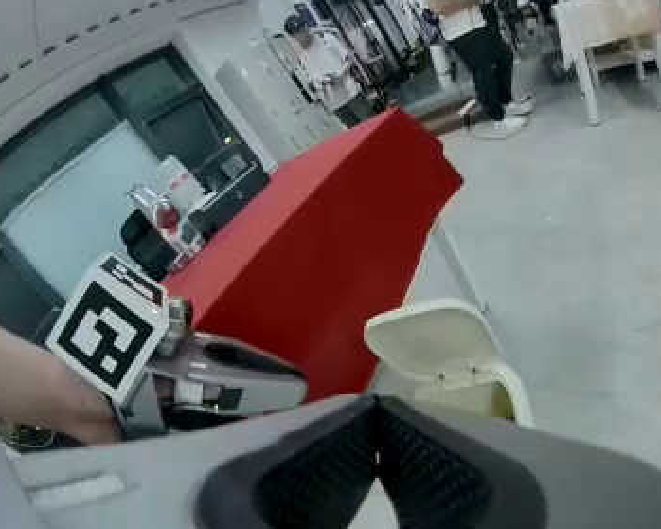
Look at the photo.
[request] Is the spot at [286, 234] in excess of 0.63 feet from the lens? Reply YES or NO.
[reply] YES
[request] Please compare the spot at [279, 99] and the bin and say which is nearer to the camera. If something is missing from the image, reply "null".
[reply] the bin
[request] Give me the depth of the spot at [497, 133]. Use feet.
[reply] 6.3 feet
